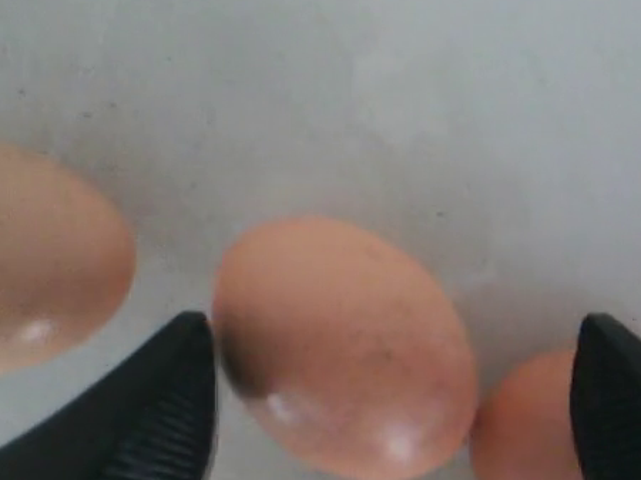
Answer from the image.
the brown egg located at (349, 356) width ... 4 centimetres.
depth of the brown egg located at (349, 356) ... 11 centimetres.
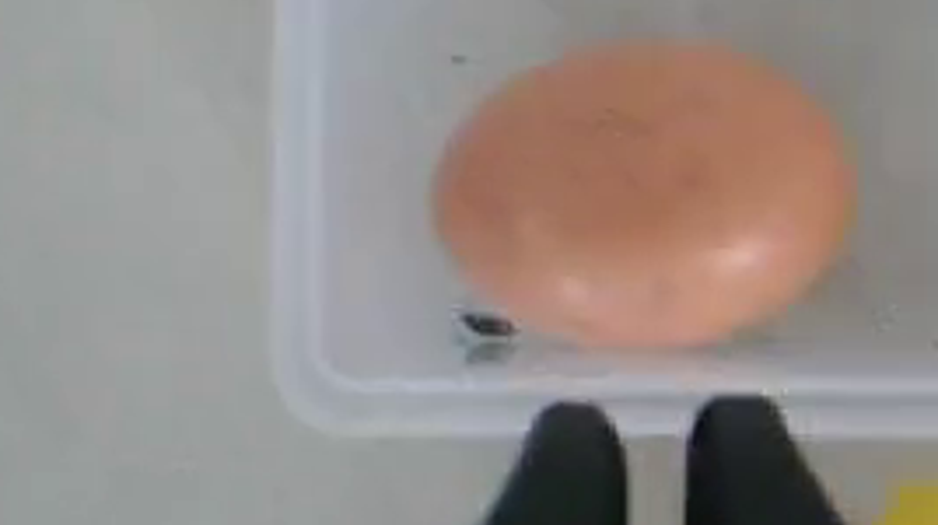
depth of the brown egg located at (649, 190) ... 21 centimetres.
